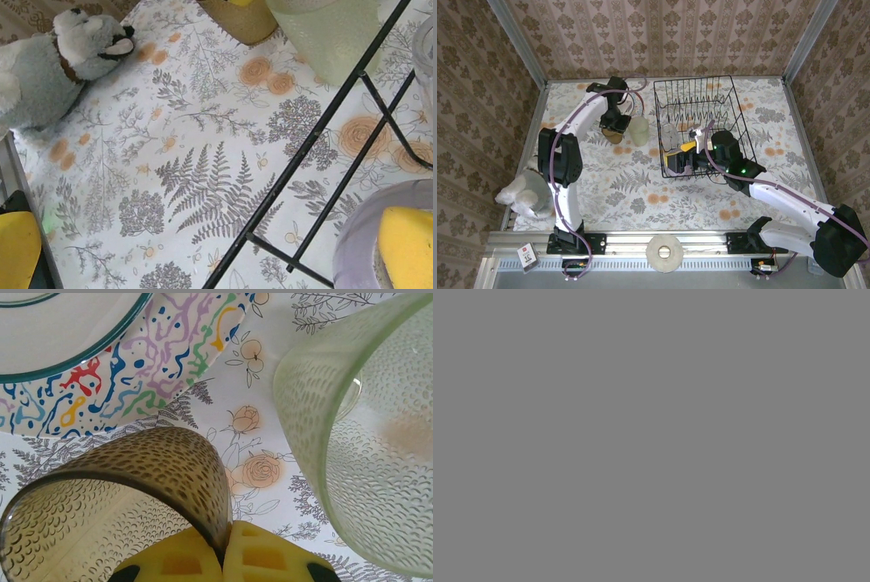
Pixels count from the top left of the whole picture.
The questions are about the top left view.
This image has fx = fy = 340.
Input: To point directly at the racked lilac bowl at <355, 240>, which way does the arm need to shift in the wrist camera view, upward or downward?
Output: down
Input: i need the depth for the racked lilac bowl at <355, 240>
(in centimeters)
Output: 18
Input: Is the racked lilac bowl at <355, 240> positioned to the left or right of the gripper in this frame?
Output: right
